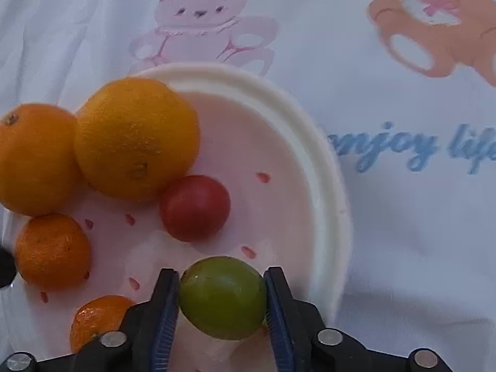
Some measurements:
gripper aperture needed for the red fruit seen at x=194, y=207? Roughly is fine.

Looks like 3 centimetres.

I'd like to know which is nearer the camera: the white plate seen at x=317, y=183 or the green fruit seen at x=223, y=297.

The closer one is the green fruit.

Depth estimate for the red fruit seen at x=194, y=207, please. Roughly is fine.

Estimated at 14 centimetres.

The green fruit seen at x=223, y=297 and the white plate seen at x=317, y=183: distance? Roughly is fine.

I get 6 centimetres.

